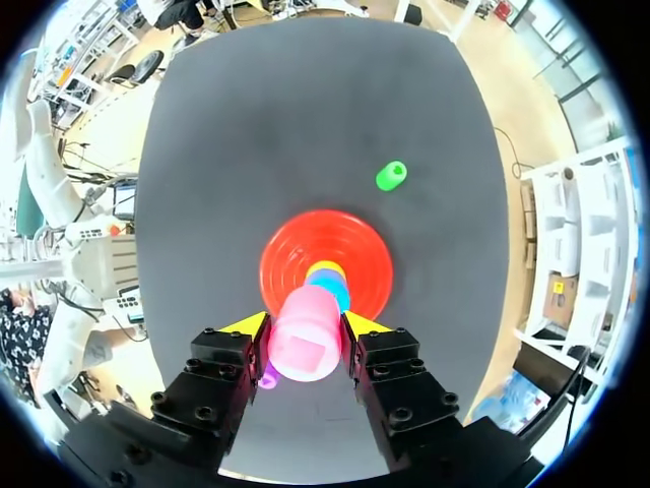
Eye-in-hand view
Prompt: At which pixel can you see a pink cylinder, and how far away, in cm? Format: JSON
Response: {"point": [305, 351], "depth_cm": 8.0}

